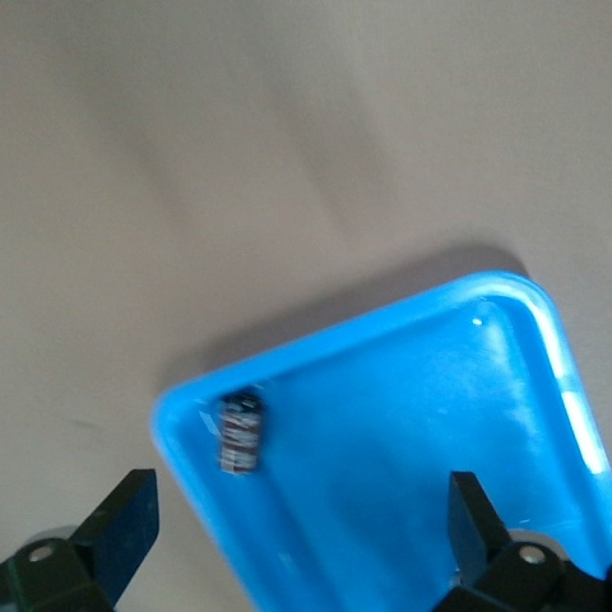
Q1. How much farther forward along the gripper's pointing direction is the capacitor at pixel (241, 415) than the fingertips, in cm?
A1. 15.0

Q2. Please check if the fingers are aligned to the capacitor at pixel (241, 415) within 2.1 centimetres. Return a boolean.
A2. false

